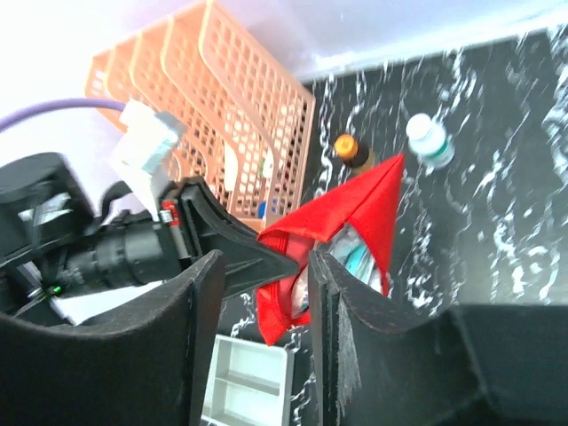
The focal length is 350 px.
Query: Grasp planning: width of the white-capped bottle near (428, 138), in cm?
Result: Around 5.0 centimeters.
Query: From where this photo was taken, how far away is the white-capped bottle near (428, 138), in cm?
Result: Around 43.7 centimeters.
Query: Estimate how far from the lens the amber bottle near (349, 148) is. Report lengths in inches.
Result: Around 19.1 inches.
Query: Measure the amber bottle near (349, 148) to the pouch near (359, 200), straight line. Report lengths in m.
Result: Around 0.216 meters.
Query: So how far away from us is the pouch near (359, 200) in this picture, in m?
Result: Around 0.286 meters.
